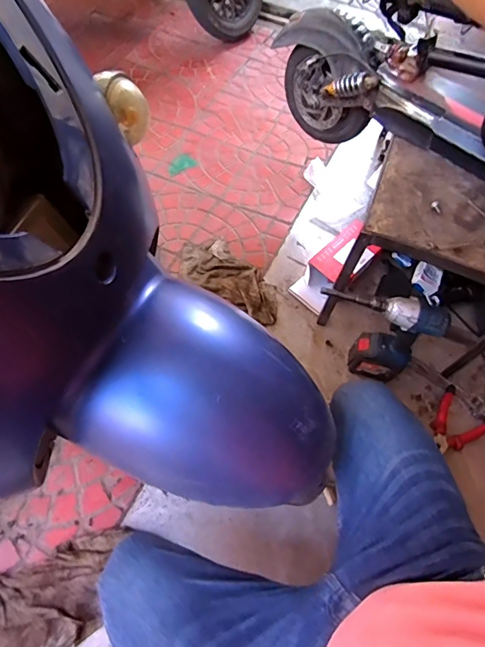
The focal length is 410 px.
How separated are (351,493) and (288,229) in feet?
2.648

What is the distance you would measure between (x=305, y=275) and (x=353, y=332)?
207 mm

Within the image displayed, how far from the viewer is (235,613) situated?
529 mm

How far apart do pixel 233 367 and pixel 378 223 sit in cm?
49.5

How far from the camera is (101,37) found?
1569 mm

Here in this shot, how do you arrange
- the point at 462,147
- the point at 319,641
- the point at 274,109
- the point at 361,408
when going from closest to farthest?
the point at 319,641, the point at 361,408, the point at 462,147, the point at 274,109

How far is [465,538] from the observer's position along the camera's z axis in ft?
1.829

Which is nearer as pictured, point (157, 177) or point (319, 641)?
point (319, 641)

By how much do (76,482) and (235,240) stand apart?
0.753m

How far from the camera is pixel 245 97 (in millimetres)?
1591

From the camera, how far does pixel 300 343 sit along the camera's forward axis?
1.049 m

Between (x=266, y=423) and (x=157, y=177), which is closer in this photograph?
(x=266, y=423)

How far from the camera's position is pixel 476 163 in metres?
0.825

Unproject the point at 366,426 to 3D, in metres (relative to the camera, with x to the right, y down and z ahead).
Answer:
(0.204, 0.171, 0.666)

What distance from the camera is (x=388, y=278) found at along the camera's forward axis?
3.880 feet

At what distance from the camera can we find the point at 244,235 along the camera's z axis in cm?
121.7

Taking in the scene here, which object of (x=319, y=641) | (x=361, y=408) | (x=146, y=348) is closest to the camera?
(x=146, y=348)

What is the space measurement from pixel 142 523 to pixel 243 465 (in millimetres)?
508

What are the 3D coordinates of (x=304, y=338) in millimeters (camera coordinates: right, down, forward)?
(161, 39, 1053)

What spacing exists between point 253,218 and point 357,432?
2.554 feet

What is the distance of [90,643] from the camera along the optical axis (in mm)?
727

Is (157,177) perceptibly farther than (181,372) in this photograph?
Yes

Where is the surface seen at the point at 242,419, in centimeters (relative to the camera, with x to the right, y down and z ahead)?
(0.1, 10.0, 41.9)
